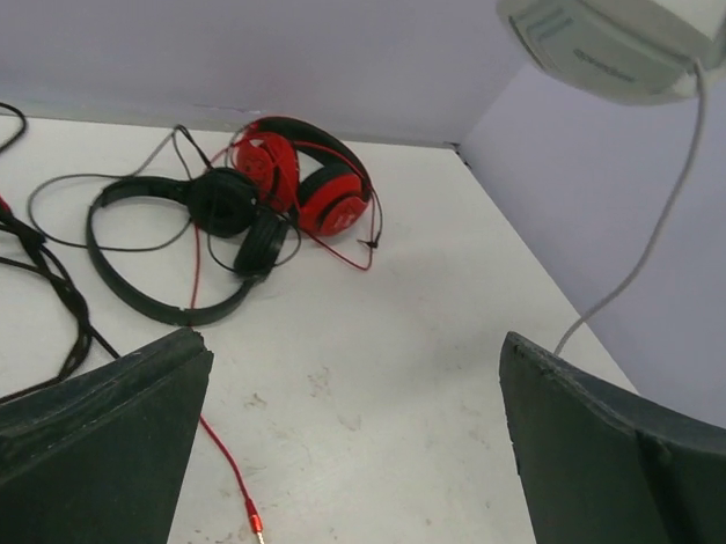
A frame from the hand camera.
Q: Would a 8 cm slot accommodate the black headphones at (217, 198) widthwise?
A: No.
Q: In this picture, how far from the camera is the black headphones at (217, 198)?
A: About 486 mm from the camera.
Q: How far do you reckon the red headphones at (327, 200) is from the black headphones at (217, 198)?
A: roughly 118 mm
